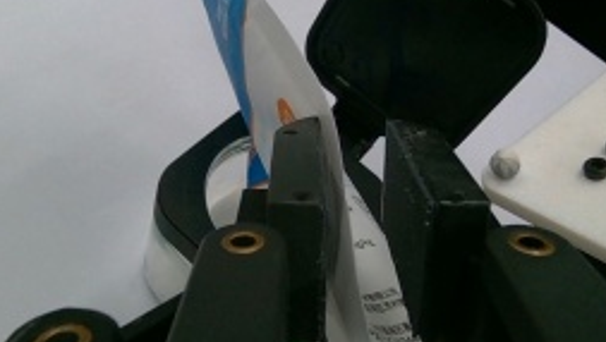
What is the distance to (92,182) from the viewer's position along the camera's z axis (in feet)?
0.837

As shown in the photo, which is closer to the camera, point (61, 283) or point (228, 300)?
point (228, 300)

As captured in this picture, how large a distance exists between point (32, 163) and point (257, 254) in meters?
0.218

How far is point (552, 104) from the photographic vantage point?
1.337 ft

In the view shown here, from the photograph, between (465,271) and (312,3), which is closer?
(465,271)

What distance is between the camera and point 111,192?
0.255 meters

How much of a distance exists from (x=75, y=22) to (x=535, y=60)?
0.834 feet

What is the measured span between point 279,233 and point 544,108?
380 millimetres

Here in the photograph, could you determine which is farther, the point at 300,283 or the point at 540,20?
the point at 540,20

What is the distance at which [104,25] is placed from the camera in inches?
12.16

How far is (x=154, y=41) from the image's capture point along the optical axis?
1.029 feet

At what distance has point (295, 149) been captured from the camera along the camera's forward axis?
98 millimetres

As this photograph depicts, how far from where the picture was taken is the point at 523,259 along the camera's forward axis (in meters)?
0.072

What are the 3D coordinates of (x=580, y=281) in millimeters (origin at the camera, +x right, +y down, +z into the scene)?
(36, 14, 67)

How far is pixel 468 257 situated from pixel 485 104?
0.382 ft

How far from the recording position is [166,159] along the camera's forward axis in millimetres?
275

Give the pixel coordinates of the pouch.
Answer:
(274, 72)

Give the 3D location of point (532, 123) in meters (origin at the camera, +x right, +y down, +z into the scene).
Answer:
(0.172, -0.036, 0.387)
